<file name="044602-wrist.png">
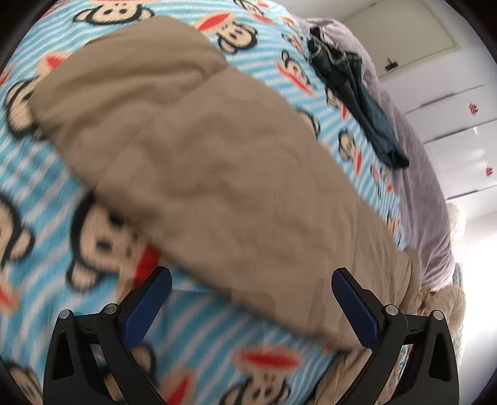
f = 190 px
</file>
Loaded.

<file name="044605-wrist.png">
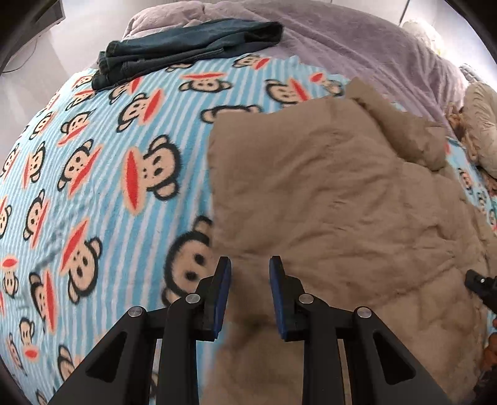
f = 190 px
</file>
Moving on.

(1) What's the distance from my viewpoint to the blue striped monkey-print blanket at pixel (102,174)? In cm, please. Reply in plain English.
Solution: Depth: 16.5 cm.
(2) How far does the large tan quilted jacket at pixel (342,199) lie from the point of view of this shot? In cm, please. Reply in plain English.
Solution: Maybe 13.4 cm.
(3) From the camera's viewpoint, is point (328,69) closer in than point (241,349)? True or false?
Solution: False
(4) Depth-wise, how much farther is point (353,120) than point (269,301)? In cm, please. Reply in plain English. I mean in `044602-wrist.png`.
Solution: About 14.2 cm.
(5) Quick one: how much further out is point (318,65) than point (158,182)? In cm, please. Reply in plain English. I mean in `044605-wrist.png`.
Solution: 15.0 cm more distance.
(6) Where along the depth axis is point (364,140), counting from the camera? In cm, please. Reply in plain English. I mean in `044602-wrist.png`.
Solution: Its depth is about 24.5 cm.
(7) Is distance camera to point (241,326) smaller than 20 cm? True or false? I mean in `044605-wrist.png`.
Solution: True
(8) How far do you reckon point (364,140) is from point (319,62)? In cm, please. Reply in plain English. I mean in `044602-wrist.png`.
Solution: About 15.7 cm apart.
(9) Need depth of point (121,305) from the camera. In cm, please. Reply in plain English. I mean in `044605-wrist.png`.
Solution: 12.5 cm.
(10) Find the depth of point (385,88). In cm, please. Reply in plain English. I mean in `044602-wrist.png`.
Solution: That's 126.9 cm.
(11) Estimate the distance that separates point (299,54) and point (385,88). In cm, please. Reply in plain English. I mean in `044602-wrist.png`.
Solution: Just about 200.5 cm.
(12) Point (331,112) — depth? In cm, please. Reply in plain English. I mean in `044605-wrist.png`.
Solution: Point (331,112) sits about 17.6 cm away.
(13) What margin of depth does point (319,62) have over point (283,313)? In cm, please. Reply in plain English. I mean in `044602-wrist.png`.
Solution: The gap is 14.3 cm.
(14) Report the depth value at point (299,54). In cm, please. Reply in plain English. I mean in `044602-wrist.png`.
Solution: Estimated at 18.3 cm.
